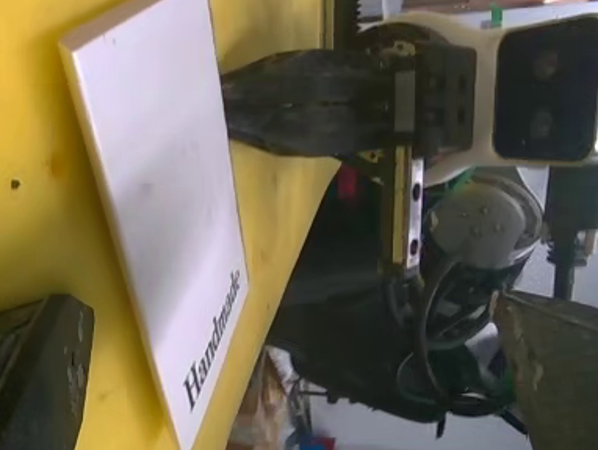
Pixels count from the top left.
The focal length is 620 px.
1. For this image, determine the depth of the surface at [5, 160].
7.8 centimetres.
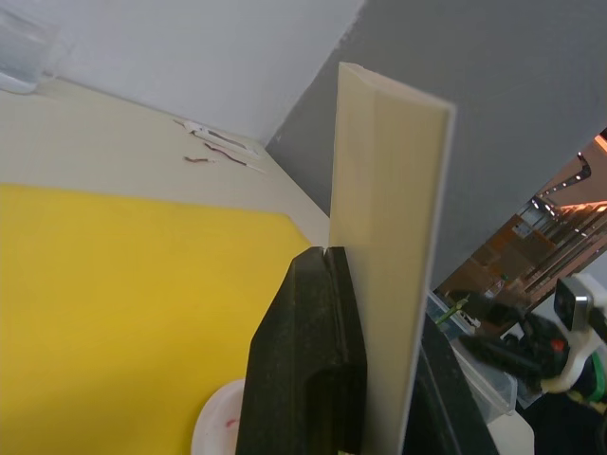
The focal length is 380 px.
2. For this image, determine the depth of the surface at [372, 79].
7.1 centimetres.
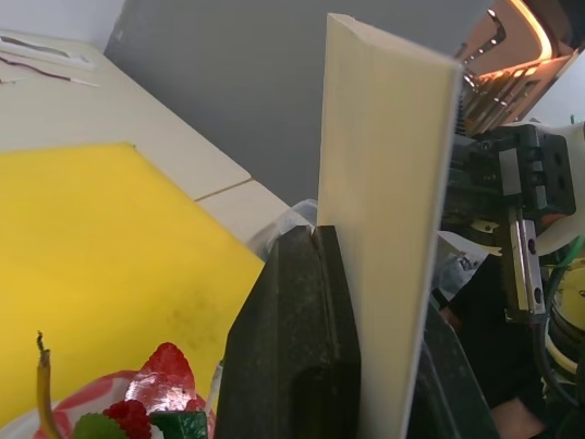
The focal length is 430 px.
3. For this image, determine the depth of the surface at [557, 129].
19.0 centimetres.
